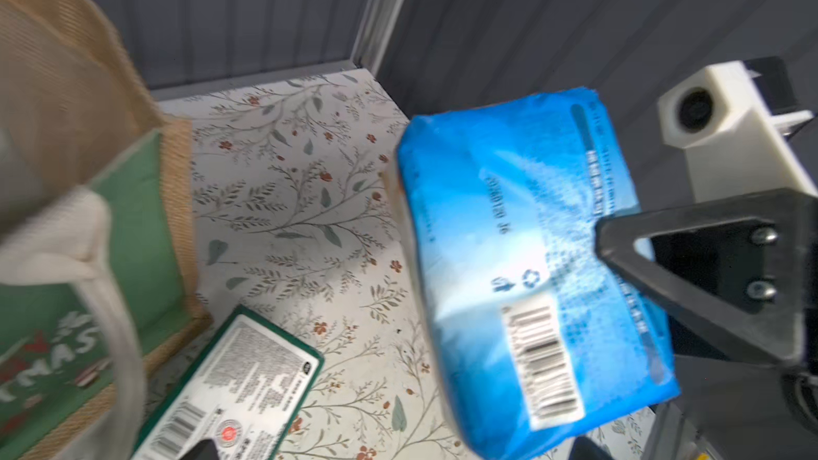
In the frame, are the jaws right or left of the bright blue tissue pack at (550,340)?
1: left 2: right
1
Relative to where the bag at (29,117) is in the frame, is the bright blue tissue pack at (550,340) up or down?
1: up 2: down
2
If the robot picked up the bright blue tissue pack at (550,340), which horizontal direction would it need to carry it to reach the bag at (29,117)?
1: right 2: left
2
When the bag at (29,117) is moved over to the bright blue tissue pack at (550,340), does it end up farther from the camera or closer to it?
1: farther 2: closer
2
